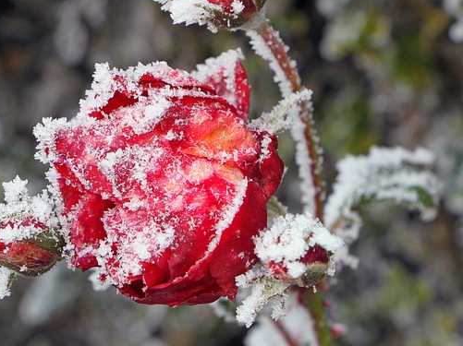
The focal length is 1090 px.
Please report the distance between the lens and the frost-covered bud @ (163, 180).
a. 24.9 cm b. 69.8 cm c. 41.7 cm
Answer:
a.
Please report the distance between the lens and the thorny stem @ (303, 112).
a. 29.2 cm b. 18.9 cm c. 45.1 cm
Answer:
a.
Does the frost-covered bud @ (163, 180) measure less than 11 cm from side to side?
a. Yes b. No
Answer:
a.
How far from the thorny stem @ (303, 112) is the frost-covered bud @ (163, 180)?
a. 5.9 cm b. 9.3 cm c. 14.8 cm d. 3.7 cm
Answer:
a.
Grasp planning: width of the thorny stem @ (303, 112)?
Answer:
0.4 cm
